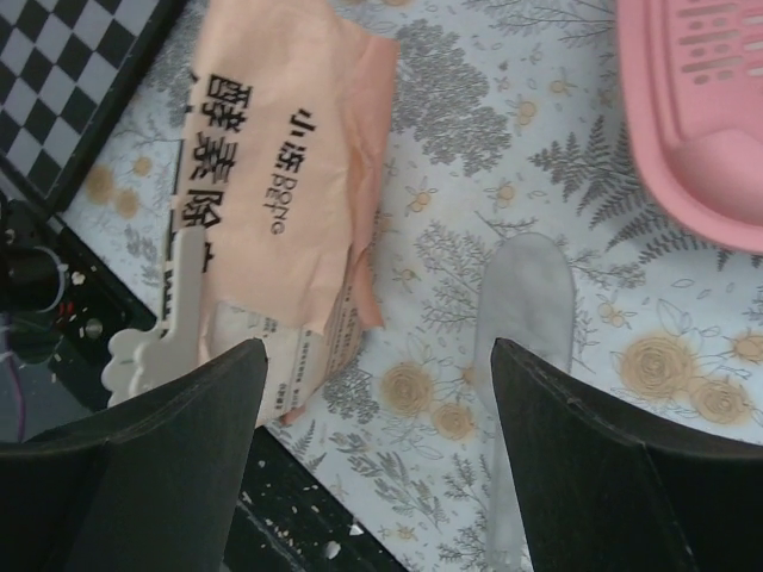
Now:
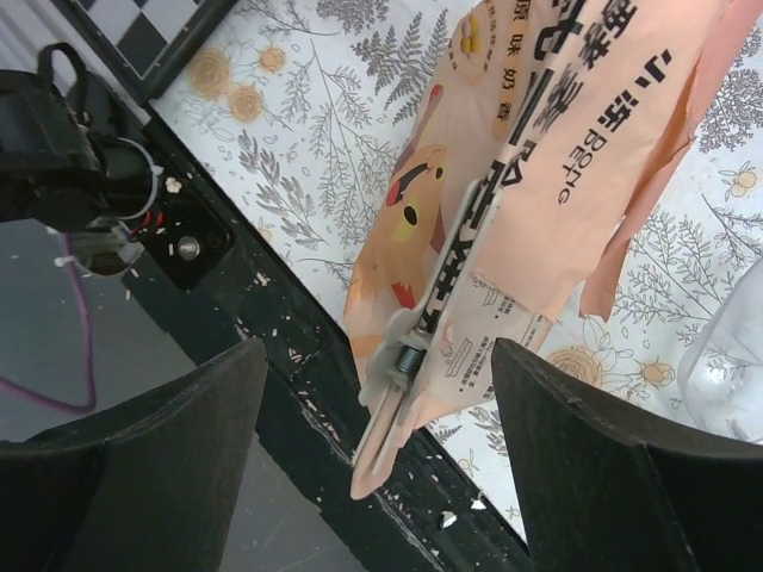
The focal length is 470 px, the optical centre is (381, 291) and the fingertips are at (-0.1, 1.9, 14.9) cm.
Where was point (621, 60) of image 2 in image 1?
[265, 121]
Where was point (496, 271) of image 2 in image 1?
[242, 295]
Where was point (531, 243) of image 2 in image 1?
[260, 269]
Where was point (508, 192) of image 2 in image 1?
[215, 231]
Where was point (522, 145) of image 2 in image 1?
[189, 194]
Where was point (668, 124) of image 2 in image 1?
[349, 159]
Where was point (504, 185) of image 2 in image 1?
[206, 226]
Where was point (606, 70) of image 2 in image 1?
[256, 131]
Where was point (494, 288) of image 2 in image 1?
[251, 312]
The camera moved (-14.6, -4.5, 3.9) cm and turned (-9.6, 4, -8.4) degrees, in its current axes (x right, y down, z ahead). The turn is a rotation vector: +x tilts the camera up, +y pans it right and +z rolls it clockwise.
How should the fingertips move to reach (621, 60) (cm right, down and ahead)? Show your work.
Match in image 1: (265, 121)
Lens distortion: small
With the camera's turn undone = (265, 121) rotated by (9.6, -4, 8.4) degrees = (253, 1)
Shift in x = 253 - 621 = -368 px
Pixels from centre = 253 - 381 = -128 px
Depth = (focal length * move right - pixels from centre * move ahead) / shift = (470 * (-14.6) - (-128) * 3.9) / (-368) = (-6862 - (-499.2)) / (-368) = -6362.8 / (-368) = 17.3 cm
Right of the camera ≈ 9.0 cm
Down from the camera ≈ -8.6 cm
From the fingertips = (right, down, depth) - fingertips = (9.0, -8.6, 17.3) - (-0.1, 1.9, 14.9) = (9.1, -10.5, 2.4) cm
If I closed now, would that point be between the fingertips? no
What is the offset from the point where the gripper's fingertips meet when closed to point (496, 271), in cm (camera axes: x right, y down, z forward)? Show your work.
Match in image 1: (242, 295)
Lens distortion: small
With the camera's turn undone = (242, 295) rotated by (9.6, -4, 8.4) degrees = (210, 191)
Shift in x = 210 - 496 = -286 px
Pixels from centre = 210 - 381 = -171 px
Depth = (focal length * move right - pixels from centre * move ahead) / shift = (470 * (-14.6) - (-171) * 3.9) / (-286) = (-6862 - (-666.9)) / (-286) = -6195.1 / (-286) = 21.7 cm
Right of the camera = (x - centre x) * depth / focal length = (496 - 381) * 21.7 / 470 = 5.3 cm
Down from the camera = (y - centre y) * depth / focal length = (271 - 291) * 21.7 / 470 = -0.9 cm
From the fingertips = (right, down, depth) - fingertips = (5.3, -0.9, 21.7) - (-0.1, 1.9, 14.9) = (5.4, -2.8, 6.8) cm
If I closed now, would that point be between the fingertips? no
